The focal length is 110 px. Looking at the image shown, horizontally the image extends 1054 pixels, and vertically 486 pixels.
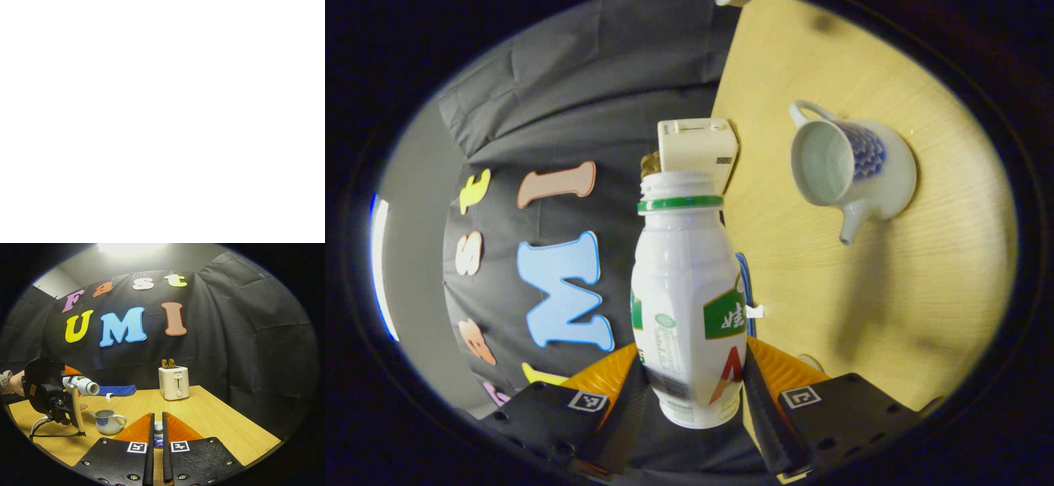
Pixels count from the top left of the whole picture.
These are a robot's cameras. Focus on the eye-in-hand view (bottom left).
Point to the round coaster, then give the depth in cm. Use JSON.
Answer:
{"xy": [84, 406], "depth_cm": 37.5}

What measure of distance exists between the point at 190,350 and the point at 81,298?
1317mm

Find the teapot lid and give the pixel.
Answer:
[157,437]

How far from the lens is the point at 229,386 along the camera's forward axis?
1.893 feet

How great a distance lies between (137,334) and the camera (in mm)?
720

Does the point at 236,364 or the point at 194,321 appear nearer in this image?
the point at 236,364

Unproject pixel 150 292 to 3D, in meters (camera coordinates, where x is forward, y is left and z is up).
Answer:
(0.741, 0.091, 0.715)

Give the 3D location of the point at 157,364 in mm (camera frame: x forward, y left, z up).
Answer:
(742, 31, 4)

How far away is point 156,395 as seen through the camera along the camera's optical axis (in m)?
0.591

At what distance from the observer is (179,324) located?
73.7 centimetres

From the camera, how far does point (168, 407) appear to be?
0.409m

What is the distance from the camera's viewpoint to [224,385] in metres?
0.605

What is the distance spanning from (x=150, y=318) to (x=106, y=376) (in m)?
0.588

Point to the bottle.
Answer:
(83, 385)

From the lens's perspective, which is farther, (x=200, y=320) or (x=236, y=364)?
(x=200, y=320)

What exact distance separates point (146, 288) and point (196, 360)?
841 mm

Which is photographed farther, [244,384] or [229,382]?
[229,382]

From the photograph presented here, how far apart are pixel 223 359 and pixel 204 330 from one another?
0.895ft

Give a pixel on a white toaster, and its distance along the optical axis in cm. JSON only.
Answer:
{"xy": [174, 383], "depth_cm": 47.7}

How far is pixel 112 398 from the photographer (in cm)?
53.4

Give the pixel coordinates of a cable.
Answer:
(50, 435)

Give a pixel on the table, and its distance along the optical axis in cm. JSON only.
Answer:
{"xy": [215, 422], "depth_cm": 23.7}

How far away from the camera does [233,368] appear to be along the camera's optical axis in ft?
1.842
